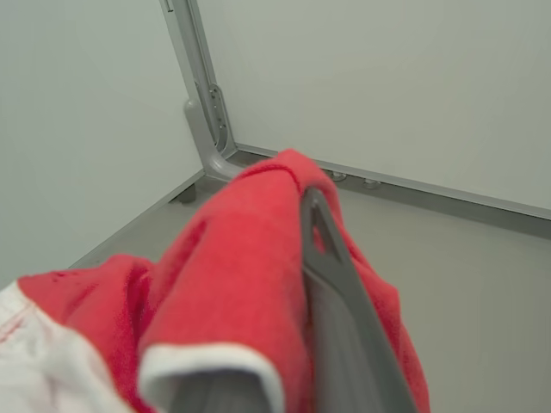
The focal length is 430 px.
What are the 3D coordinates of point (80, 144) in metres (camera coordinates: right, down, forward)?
(-0.348, -0.110, 0.745)

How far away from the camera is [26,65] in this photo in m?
0.633

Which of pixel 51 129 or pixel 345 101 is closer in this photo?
pixel 51 129

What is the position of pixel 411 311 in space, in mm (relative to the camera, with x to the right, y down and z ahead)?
(219, 168, 698)

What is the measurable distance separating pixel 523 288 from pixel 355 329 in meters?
0.742

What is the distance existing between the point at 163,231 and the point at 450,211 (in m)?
0.621

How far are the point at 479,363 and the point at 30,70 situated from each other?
798mm

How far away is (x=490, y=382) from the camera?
58.9cm

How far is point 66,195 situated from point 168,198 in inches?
9.29

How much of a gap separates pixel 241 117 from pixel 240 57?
0.160m

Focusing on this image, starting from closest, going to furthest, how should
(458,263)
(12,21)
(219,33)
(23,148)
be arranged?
(12,21)
(23,148)
(458,263)
(219,33)

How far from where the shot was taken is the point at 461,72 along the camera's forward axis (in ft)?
2.178

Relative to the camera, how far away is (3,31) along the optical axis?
59.4 centimetres

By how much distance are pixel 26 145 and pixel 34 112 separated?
0.056 m

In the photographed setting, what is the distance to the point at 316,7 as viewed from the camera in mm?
738

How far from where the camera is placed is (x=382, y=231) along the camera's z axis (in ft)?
2.810

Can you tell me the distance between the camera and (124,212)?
86.6cm

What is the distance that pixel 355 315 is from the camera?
0.241 feet

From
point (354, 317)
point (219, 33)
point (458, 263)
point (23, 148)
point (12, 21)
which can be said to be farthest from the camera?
point (219, 33)

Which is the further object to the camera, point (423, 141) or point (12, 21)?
point (423, 141)

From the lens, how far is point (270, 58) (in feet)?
2.843

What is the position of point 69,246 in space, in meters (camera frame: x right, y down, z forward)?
(-0.380, 0.073, 0.788)

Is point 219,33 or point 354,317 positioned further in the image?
point 219,33
